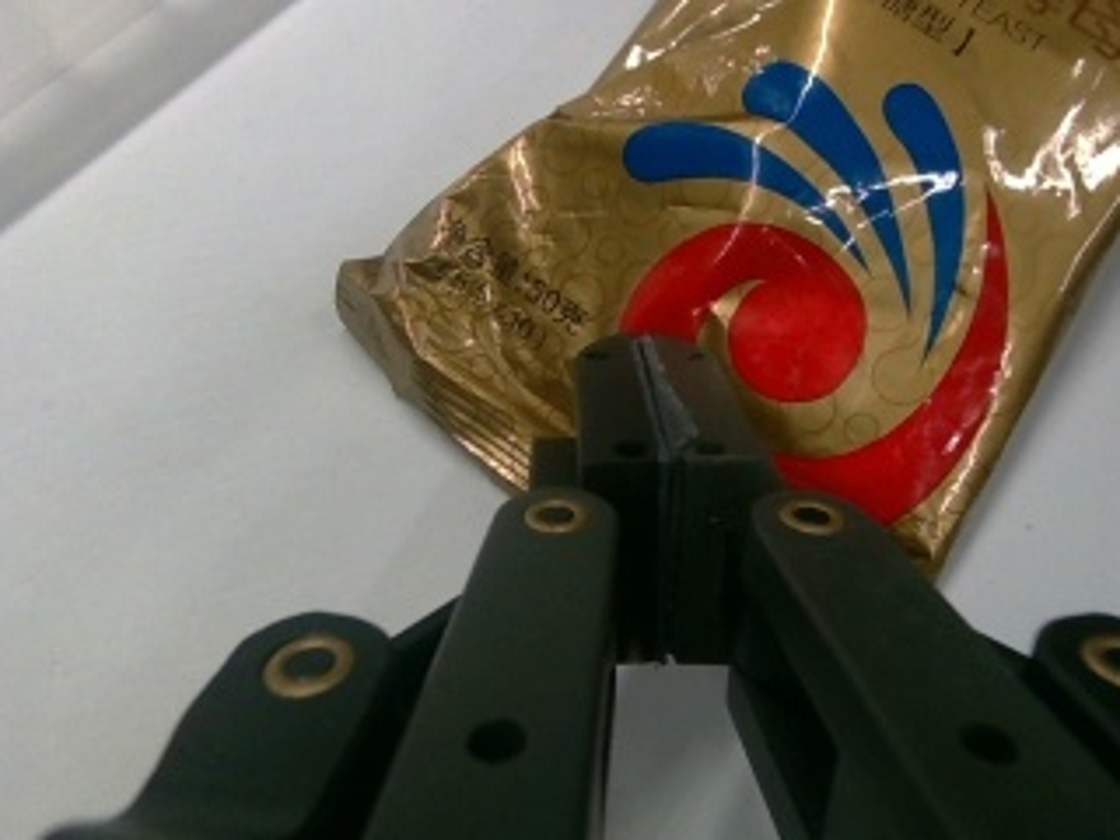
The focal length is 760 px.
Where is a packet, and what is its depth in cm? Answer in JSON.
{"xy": [827, 190], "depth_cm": 9.4}
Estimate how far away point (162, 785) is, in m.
0.044
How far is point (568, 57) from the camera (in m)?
0.156
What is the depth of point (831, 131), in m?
0.094
